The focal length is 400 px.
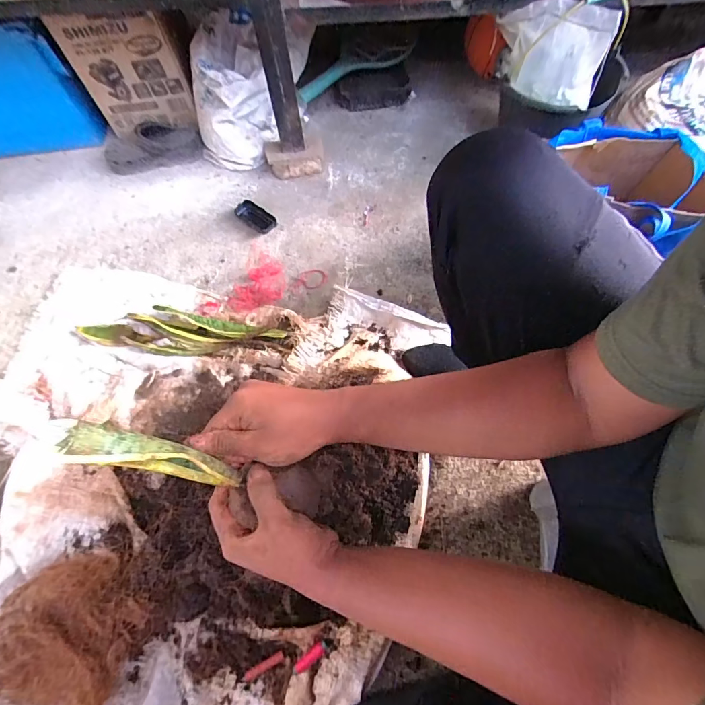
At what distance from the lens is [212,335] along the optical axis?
0.840 meters

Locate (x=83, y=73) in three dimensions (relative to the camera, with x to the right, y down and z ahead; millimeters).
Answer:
(-622, -648, 968)

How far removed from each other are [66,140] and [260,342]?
32.95 inches

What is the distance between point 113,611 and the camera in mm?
599

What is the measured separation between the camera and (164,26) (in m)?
0.886

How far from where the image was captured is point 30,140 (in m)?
1.103

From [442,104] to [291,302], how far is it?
0.723 meters

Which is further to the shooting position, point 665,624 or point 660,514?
point 660,514

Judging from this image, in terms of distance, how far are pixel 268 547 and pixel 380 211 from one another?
796mm

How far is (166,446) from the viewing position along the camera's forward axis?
30.3cm

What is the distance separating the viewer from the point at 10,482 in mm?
670

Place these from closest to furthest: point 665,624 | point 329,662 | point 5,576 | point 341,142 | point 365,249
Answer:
point 665,624 < point 329,662 < point 5,576 < point 365,249 < point 341,142

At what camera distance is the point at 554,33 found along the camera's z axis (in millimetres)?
738

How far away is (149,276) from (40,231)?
335 millimetres

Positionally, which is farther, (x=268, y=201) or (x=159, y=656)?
(x=268, y=201)

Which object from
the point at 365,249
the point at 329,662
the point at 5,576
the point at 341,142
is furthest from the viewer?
the point at 341,142

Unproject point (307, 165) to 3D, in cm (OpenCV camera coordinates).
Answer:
(-10.7, -45.9, 99.1)

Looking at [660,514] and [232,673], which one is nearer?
[660,514]

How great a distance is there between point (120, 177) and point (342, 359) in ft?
2.561

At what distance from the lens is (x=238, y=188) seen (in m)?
1.015

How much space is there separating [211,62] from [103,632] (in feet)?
3.548

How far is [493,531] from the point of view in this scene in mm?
662

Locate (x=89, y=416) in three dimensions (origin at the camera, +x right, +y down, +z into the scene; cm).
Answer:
(-48.3, 11.8, 77.9)
